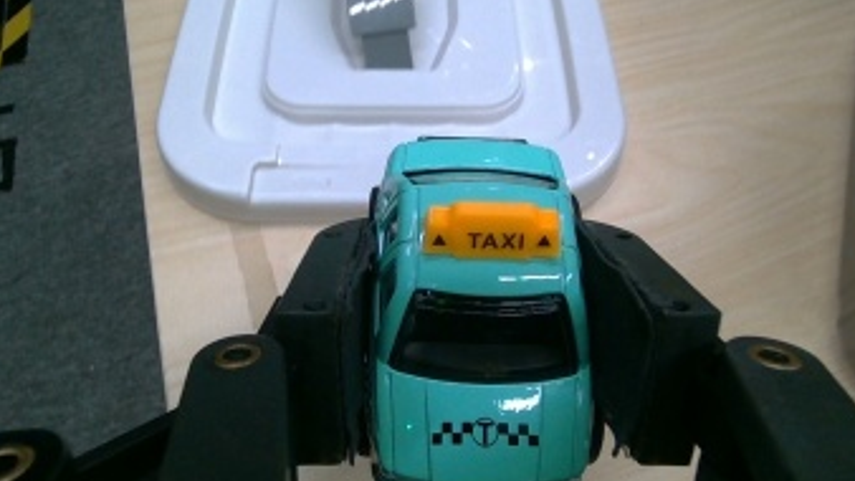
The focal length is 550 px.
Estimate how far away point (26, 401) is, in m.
0.750
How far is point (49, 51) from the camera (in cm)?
108.5
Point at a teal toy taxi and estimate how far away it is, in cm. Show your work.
Position in the image: (479, 325)
Edge pixels: (373, 321), (585, 321)
Apparent size = 585 - 373 = 212 px
Physical size ≈ 3.4 cm
Depth = focal length * physical size / apparent size = 550 * 3.4 / 212 = 8.8 cm
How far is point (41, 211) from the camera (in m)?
0.900
